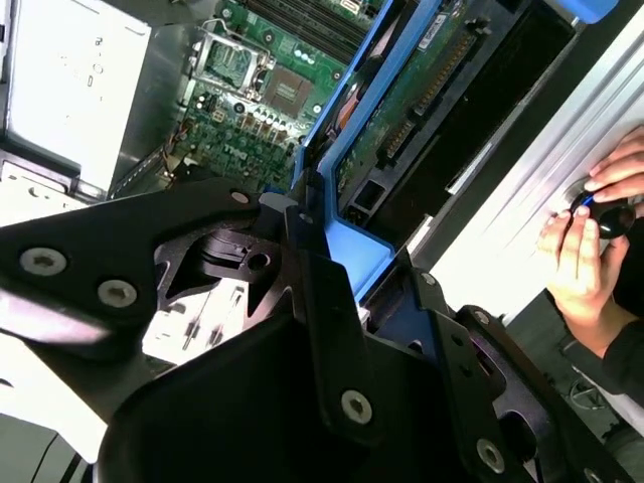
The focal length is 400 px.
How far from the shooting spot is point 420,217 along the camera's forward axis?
0.136 m

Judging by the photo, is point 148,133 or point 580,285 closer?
point 148,133

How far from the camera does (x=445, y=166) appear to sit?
127mm

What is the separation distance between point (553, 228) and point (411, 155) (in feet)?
1.437

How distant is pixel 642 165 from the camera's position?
1.362 ft

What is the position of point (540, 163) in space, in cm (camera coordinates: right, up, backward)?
(25.8, 8.9, -46.3)

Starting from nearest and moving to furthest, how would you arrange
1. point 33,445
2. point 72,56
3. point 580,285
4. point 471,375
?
point 471,375 → point 72,56 → point 580,285 → point 33,445

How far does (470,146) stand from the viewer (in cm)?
12.3

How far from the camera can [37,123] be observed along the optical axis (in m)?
0.282

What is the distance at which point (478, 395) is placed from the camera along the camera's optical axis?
0.272ft

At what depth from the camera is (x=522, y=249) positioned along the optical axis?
520 mm

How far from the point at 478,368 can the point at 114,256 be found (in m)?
0.081

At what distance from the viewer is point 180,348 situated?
0.601m

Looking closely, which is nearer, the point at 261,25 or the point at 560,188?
the point at 261,25

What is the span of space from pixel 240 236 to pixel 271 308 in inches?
0.80

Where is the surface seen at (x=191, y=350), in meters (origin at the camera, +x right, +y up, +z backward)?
(-0.200, -0.172, -0.614)

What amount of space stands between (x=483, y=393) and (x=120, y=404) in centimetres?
7.0

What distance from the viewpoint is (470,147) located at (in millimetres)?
123

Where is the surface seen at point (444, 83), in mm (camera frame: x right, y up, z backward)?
(36, 46, -117)

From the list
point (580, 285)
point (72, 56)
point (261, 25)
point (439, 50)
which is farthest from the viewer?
point (580, 285)

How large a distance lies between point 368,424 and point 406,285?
0.068 metres

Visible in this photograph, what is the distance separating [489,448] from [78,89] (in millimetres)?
314

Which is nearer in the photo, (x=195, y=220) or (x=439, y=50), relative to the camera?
(x=195, y=220)
